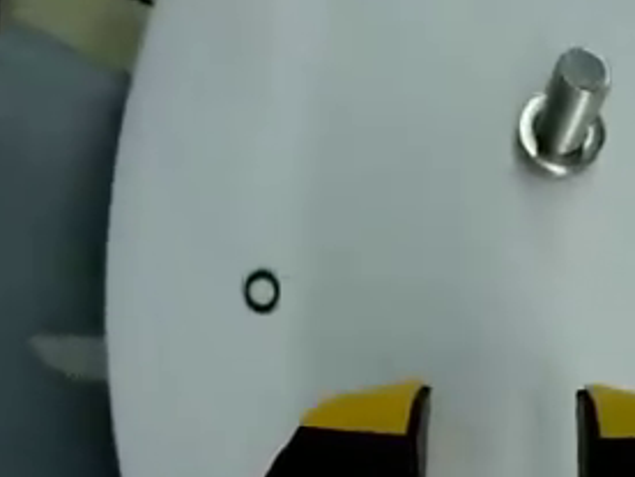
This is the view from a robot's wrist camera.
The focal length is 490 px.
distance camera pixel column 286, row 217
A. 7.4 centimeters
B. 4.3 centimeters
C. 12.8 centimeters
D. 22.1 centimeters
D
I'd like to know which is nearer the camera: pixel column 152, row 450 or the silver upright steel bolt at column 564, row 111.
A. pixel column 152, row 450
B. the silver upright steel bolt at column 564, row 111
B
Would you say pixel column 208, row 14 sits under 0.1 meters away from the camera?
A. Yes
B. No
B
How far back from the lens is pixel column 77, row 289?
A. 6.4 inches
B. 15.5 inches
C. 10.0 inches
C
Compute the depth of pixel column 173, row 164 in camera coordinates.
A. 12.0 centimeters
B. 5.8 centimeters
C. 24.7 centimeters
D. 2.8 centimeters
C
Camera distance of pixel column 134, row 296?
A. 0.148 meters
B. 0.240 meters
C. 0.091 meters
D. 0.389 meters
B
